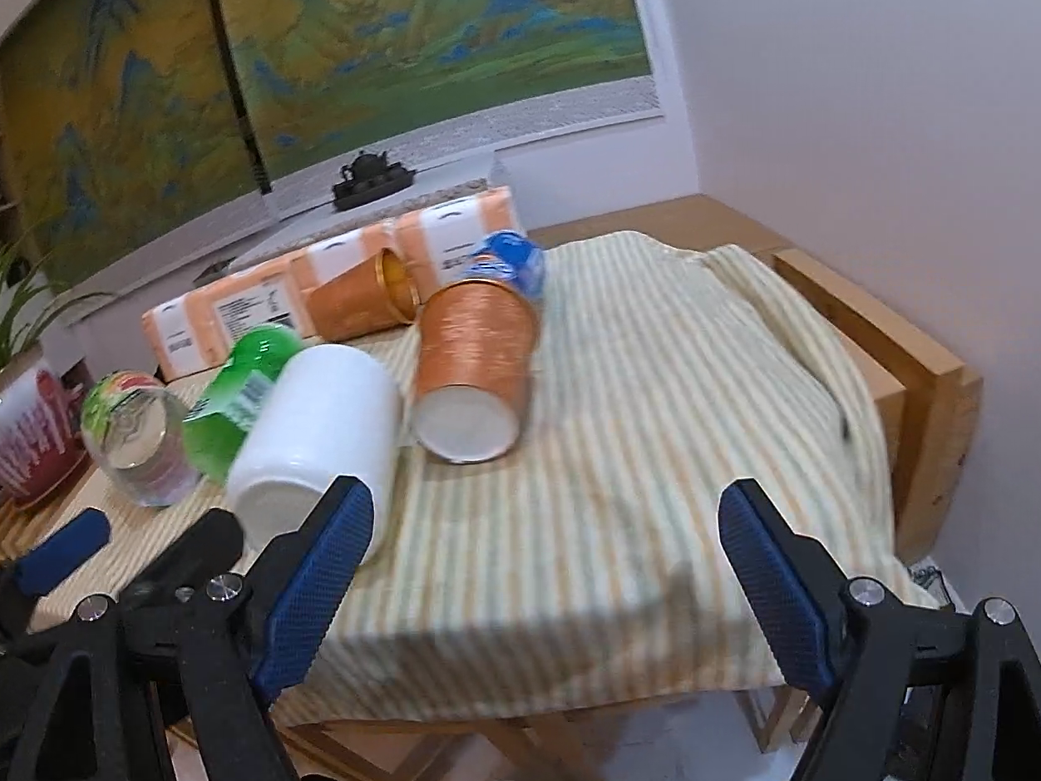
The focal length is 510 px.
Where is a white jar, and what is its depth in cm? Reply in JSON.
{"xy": [331, 418], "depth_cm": 22.8}
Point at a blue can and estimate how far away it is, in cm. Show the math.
Pixel: (506, 257)
Edges: (475, 249), (544, 275)
Apparent size = sqrt((544 - 475)^2 + (275 - 249)^2) = 74 px
Physical size: about 5.5 cm
Distance from the camera = focal length * physical size / apparent size = 510 * 5.5 / 74 = 37.9 cm
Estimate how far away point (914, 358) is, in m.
0.272
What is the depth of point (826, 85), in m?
0.831
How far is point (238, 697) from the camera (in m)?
0.047
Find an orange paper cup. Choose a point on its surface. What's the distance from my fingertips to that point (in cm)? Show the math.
Where the fingertips would meet: pixel (546, 484), depth: about 12.9 cm
Orange paper cup: pixel (479, 332), depth: about 26.3 cm
Ahead = object depth - fingertip depth = 26.3 - 12.9 = 13.4 cm
Right of the fingertips: about -3.4 cm
Down from the fingertips: about -4.2 cm
Distance = sqrt(ahead^2 + right^2 + down^2) = sqrt(13.4^2 + (-3.4)^2 + (-4.2)^2) = 14.4 cm
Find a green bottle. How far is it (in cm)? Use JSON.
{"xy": [224, 414], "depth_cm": 25.8}
